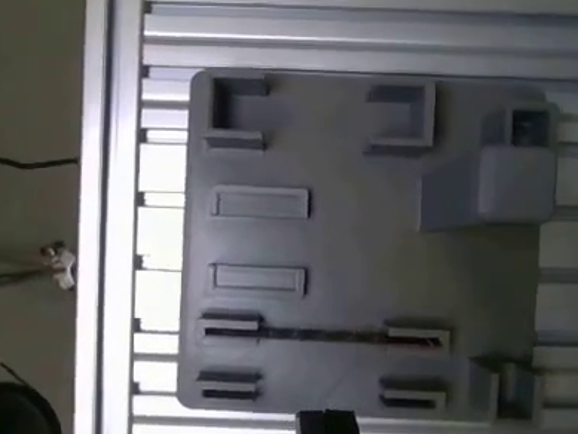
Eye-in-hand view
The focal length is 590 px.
Operator: Find the depth of the thin dark strip @ (x=326, y=333).
Robot: 14.0 in.
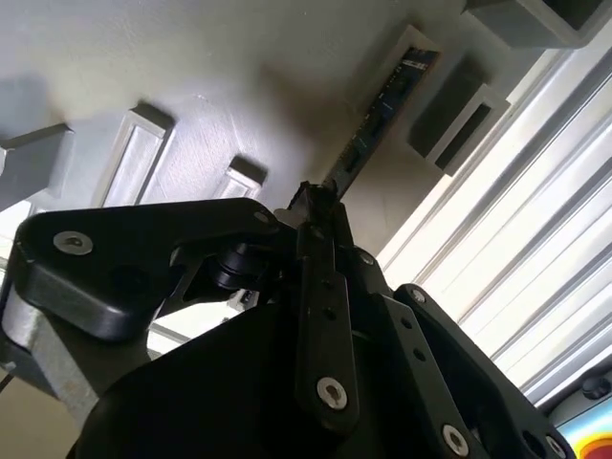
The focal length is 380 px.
Operator: Find the depth of the grey fixture plate @ (x=240, y=86).
Robot: 6.4 in.
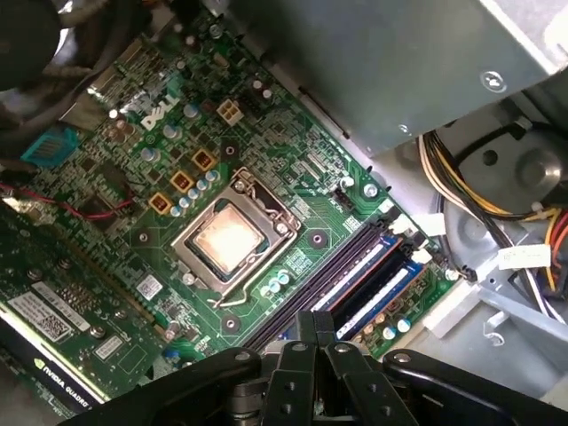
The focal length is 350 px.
Operator: Find the depth of the graphics card @ (x=52, y=319).
Robot: 6.1 in.
